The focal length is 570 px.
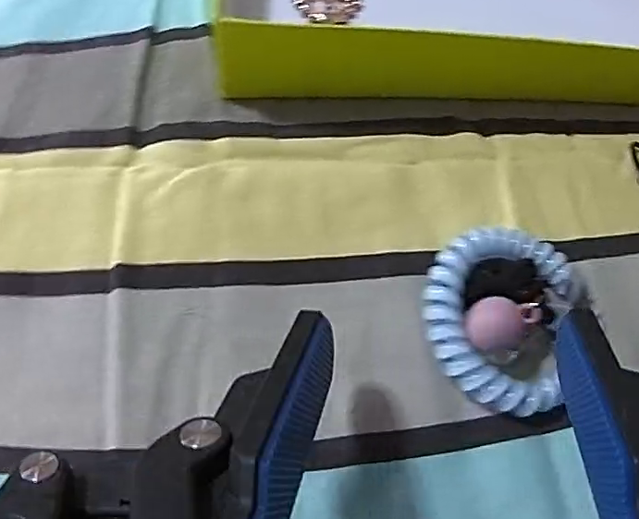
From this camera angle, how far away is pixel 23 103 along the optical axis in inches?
7.38

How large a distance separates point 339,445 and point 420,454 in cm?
2.0

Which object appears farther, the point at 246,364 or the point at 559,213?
the point at 559,213

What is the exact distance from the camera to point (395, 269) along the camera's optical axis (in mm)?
162

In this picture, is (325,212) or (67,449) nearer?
(67,449)

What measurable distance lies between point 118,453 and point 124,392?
0.054ft

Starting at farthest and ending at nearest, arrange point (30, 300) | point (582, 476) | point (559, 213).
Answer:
point (559, 213)
point (30, 300)
point (582, 476)

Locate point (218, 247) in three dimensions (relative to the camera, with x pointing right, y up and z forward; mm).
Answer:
(-29, 3, 163)

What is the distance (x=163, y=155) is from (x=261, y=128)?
3.4 cm

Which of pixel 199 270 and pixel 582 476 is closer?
pixel 582 476

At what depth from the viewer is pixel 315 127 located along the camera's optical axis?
185mm

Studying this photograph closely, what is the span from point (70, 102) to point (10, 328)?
0.09 meters

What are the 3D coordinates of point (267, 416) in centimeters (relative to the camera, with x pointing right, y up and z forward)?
(-0.9, -2.5, 8.9)

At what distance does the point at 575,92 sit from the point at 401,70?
7.0 centimetres

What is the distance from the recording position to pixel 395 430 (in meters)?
0.14

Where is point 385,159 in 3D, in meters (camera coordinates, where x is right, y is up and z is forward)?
(0.021, 0.032, 0.181)

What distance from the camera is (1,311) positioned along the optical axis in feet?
0.49

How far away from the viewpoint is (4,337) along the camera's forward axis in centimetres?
14.7

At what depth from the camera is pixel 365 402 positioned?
14.4cm

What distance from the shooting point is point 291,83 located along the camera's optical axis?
0.18 meters

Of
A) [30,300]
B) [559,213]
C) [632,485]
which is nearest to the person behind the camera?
[632,485]

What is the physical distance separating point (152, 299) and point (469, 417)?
91 millimetres

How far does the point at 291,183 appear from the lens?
17.5 cm
